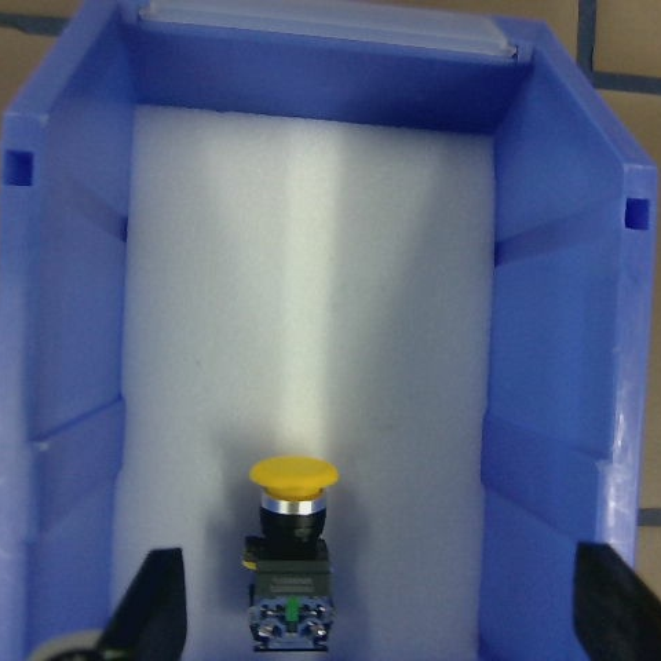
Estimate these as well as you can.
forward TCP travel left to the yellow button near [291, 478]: 0.114 meters.
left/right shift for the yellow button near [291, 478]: Left by 0.028 meters.
